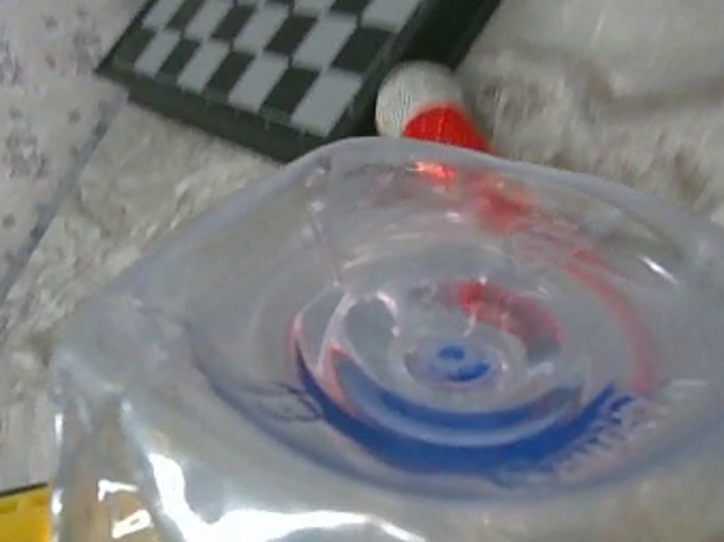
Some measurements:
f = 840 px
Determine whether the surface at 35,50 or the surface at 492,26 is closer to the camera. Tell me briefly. Going with the surface at 492,26.
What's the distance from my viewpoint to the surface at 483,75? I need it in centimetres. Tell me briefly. 49.9 cm, roughly.
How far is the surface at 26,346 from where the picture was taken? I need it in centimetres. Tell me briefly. That's 65.7 cm.
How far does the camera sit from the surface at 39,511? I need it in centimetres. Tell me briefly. Approximately 28.4 cm.
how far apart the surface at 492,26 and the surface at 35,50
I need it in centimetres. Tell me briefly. I'd say 45.0 cm.
